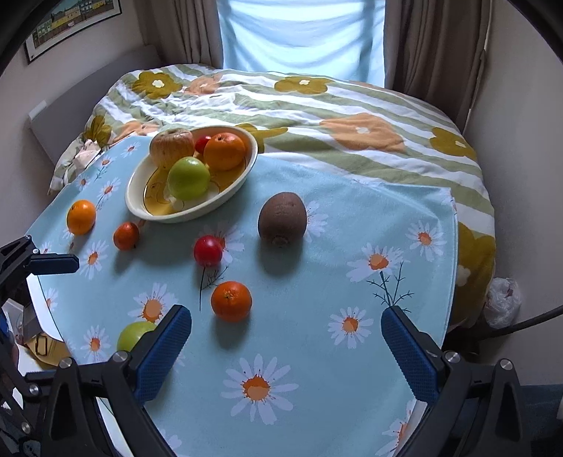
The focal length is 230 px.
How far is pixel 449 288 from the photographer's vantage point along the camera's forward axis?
18.0 cm

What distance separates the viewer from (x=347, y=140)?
0.629 metres

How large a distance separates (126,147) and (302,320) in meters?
0.528

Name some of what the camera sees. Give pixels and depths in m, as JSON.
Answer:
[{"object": "bowl", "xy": [228, 193], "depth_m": 0.252}, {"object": "kiwi", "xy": [283, 218], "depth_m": 0.217}]

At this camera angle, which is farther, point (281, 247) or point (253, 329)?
point (281, 247)

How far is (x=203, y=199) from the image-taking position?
27.8 cm

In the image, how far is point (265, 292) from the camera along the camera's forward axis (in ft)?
0.688

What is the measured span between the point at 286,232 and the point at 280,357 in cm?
11.5

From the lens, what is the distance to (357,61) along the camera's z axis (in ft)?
3.562

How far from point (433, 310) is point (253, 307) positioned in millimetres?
177

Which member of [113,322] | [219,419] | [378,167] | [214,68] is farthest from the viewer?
[214,68]

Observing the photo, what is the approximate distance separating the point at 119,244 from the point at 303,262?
0.734ft

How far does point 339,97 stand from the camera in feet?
2.717

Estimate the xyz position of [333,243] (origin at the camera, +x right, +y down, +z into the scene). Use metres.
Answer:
(0.055, 0.015, 0.237)

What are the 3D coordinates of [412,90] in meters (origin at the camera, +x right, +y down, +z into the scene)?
(0.741, -0.809, 0.966)

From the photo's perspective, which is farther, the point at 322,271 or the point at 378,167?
the point at 378,167

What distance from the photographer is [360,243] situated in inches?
9.20

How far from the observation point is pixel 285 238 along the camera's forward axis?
21.6cm
